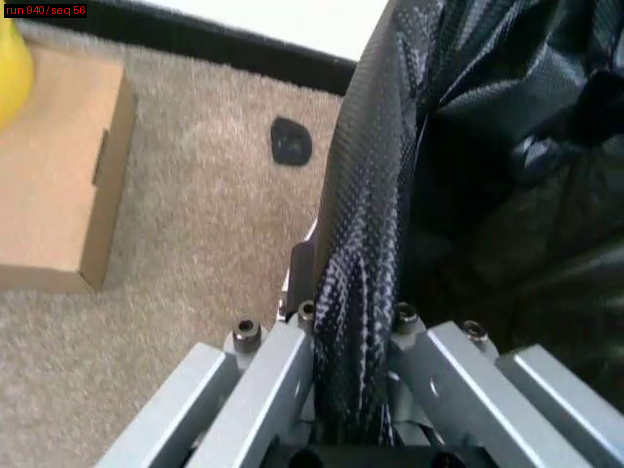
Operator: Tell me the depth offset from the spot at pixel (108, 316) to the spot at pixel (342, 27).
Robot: 0.095 meters
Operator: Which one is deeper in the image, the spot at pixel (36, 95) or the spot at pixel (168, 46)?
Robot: the spot at pixel (168, 46)
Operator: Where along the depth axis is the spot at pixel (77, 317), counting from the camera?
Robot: 0.314 meters
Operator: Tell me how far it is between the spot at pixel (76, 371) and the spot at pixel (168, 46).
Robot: 0.318 meters
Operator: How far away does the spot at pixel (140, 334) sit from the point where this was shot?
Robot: 0.327 meters
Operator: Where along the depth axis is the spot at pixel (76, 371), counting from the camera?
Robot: 0.301 meters
